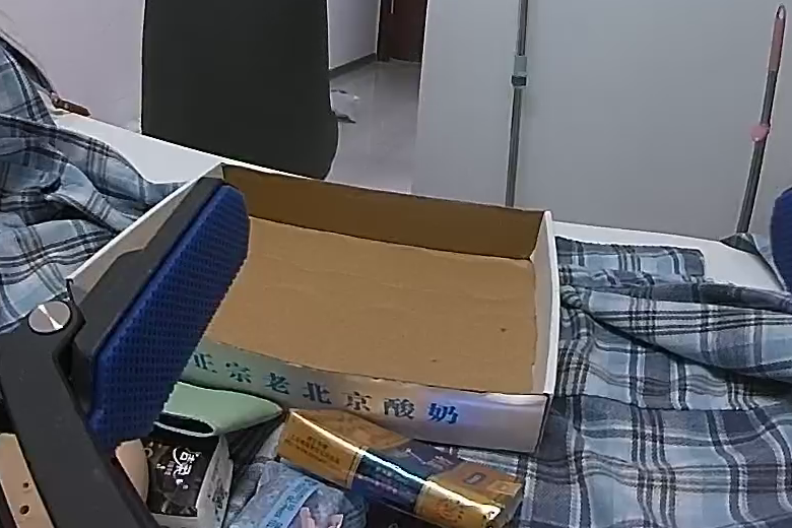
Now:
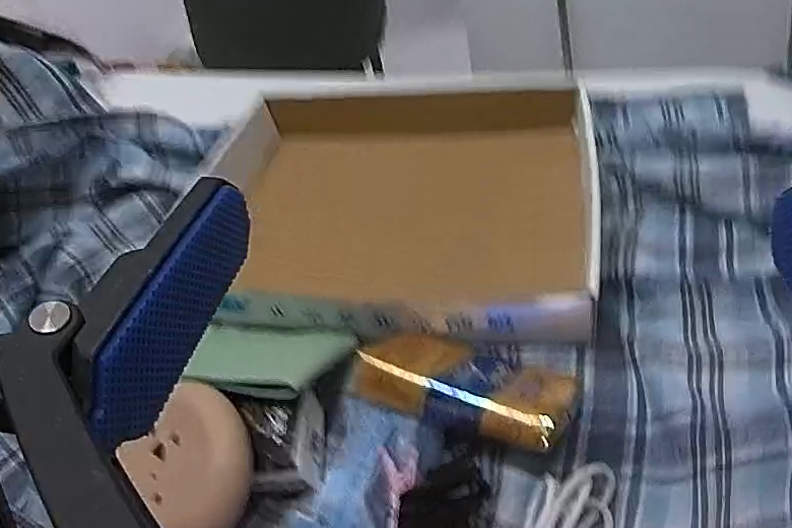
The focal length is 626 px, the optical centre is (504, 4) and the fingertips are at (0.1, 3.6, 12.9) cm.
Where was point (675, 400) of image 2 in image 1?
[625, 514]
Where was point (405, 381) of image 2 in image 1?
[337, 446]
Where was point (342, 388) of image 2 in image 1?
[260, 447]
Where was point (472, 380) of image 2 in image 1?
[409, 461]
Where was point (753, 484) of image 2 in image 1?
out of view
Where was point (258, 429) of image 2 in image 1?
[159, 466]
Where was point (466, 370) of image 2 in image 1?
[402, 452]
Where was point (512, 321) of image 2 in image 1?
[456, 412]
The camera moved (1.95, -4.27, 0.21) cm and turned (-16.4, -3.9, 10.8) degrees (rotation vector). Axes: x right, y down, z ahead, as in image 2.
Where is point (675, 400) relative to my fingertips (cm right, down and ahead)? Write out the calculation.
Same point in image 1: (625, 514)
Lens distortion: too large to triangulate
Depth ~ 22.3 cm
Right of the camera ~ 7.4 cm
Down from the camera ~ 17.1 cm
From the fingertips = (right, down, depth) - fingertips = (7.4, 17.1, 22.3) - (0.1, 3.6, 12.9) = (7.3, 13.5, 9.4) cm
Between the fingers? no
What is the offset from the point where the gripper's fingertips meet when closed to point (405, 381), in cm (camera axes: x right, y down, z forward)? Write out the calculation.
Same point in image 1: (337, 446)
Lens distortion: too large to triangulate
Depth ~ 21.7 cm
Right of the camera ~ -4.0 cm
Down from the camera ~ 15.2 cm
From the fingertips = (right, down, depth) - fingertips = (-4.0, 15.2, 21.7) - (0.1, 3.6, 12.9) = (-4.1, 11.6, 8.8) cm
Between the fingers? no
